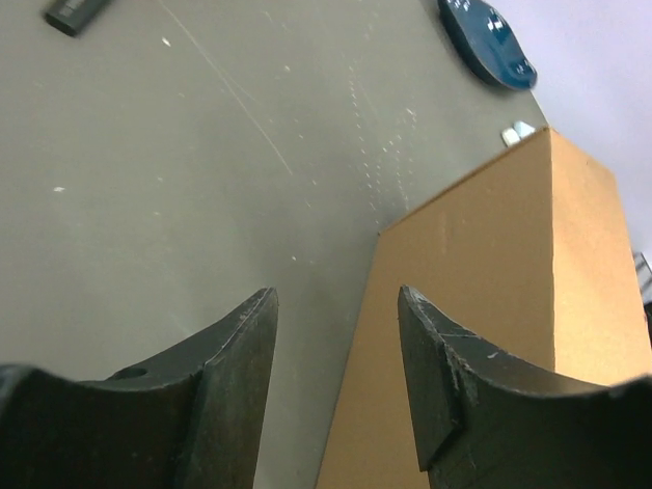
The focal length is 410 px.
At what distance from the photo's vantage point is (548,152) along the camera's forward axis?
0.765 feet

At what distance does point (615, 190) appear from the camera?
0.820 feet

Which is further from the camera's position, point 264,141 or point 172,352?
point 264,141

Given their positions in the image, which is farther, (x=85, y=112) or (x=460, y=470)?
(x=85, y=112)

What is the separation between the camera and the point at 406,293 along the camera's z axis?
0.138 m

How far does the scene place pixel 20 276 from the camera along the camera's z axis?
0.773 feet

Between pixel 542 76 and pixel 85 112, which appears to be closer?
pixel 85 112

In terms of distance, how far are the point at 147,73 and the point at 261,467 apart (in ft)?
1.000

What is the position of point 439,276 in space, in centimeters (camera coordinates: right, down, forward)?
(7.5, 2.1, 26.7)

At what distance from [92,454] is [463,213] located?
264 millimetres

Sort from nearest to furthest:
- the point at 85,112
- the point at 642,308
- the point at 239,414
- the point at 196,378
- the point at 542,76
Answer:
the point at 196,378 < the point at 239,414 < the point at 642,308 < the point at 85,112 < the point at 542,76

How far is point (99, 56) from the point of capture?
305 millimetres

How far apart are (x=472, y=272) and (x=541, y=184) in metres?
0.063

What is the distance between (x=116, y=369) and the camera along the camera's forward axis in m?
0.245

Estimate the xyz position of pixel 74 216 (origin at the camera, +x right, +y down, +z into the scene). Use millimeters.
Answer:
(-162, -18, 261)

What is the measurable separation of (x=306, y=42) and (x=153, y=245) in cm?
28.0

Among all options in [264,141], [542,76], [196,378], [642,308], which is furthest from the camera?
[542,76]

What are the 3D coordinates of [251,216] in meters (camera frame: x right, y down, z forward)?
(-0.059, -0.022, 0.326)

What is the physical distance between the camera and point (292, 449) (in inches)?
11.10

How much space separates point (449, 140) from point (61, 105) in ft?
1.322

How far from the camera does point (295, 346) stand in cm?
30.8

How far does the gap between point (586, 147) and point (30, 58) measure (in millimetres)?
753

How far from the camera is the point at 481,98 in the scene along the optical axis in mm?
578
